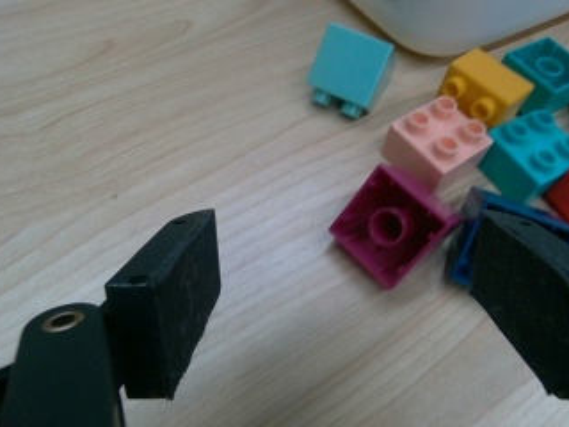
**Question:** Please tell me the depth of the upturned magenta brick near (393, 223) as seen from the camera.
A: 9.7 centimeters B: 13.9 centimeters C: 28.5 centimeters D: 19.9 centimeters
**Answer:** B

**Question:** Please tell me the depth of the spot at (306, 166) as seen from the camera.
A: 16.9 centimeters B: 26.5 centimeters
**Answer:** A

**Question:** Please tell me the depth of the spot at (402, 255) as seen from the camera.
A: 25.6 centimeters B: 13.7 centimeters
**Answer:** B

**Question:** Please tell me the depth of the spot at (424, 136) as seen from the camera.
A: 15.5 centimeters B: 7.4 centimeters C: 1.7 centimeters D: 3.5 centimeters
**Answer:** A

